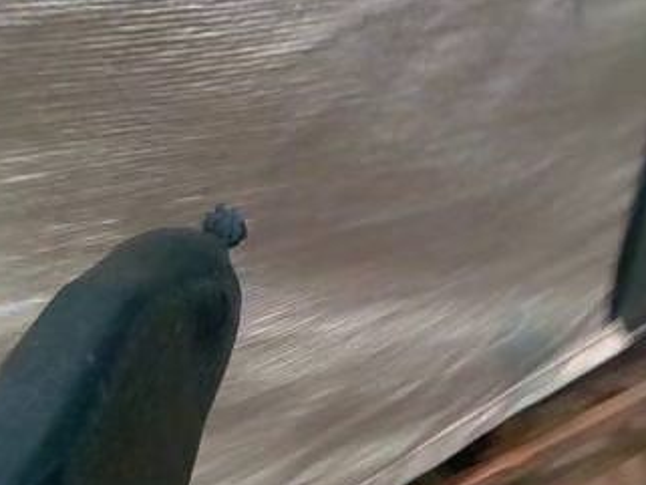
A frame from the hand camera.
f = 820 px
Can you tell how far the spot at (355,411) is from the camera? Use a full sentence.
The z-distance from the camera to the spot at (355,411) is 28.8 cm.

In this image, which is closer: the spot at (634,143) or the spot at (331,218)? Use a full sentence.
Between the spot at (634,143) and the spot at (331,218), the one closer to the camera is the spot at (331,218).

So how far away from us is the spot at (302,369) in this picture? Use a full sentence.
The camera sees the spot at (302,369) at a depth of 26.6 cm.

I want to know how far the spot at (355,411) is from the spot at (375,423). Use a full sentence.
A straight line from the spot at (355,411) to the spot at (375,423) would be 1.3 cm long.

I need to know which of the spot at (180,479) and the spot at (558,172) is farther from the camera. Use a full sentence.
Seen from the camera, of the spot at (180,479) and the spot at (558,172) the further one is the spot at (558,172).

